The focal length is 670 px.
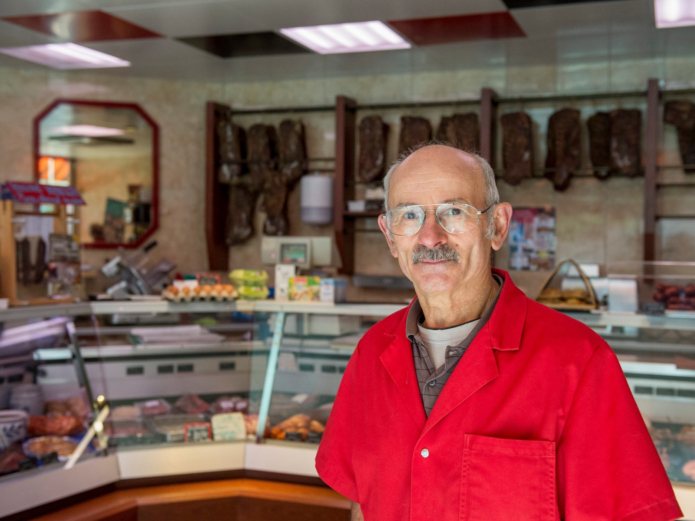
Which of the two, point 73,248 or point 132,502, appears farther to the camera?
point 73,248

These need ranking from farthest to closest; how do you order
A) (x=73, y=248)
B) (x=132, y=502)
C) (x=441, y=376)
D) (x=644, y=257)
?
(x=644, y=257) → (x=73, y=248) → (x=132, y=502) → (x=441, y=376)

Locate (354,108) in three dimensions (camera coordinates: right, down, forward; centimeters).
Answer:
(7, -141, 619)

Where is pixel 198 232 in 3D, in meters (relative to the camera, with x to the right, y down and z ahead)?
(-1.48, -0.28, 6.69)

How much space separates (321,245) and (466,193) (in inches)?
142

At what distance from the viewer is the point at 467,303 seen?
4.68 ft

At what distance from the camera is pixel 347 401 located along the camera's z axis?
1523 millimetres

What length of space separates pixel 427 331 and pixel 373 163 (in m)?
4.59

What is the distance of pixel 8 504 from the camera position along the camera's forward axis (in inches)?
102

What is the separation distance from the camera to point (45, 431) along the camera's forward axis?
114 inches

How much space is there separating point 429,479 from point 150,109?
5900 mm

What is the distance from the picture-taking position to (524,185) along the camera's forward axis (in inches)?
227

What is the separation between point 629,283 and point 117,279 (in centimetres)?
418

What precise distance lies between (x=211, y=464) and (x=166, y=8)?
115 inches

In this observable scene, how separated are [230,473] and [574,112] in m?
3.93

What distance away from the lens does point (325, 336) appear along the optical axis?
3.17 m

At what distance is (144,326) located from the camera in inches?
127

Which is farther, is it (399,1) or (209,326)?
(399,1)

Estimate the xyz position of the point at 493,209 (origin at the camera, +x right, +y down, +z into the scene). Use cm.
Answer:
(31, -11, 142)

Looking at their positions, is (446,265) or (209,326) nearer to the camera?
(446,265)

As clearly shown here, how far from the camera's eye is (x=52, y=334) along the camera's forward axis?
3.02 m

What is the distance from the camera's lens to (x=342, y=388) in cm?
155

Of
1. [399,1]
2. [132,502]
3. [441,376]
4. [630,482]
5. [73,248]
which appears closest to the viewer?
[630,482]
